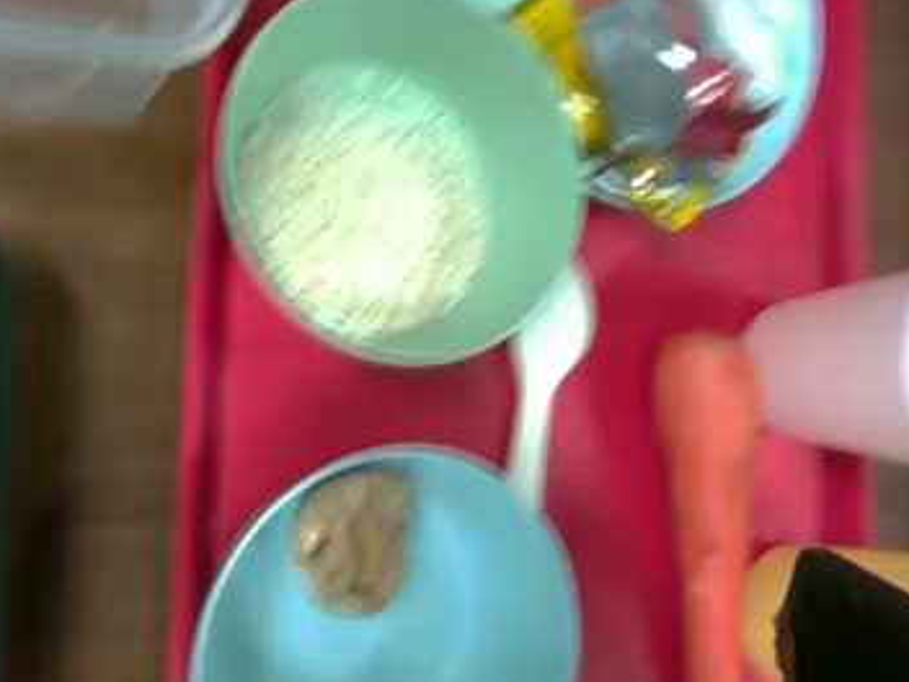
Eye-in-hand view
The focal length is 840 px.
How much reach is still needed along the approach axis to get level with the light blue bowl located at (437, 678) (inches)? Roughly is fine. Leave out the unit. 5
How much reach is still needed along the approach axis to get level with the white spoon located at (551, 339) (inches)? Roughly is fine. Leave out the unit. 8
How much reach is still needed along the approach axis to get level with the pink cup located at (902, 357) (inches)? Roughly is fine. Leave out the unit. 7
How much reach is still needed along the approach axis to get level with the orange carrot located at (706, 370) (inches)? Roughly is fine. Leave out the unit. 8
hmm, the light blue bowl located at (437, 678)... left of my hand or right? right
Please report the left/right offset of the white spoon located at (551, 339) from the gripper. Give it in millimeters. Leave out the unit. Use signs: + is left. -63
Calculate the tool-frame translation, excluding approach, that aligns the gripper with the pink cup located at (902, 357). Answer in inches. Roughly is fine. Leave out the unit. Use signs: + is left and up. [-7, -3]
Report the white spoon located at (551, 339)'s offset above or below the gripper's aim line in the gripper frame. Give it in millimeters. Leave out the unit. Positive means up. -80
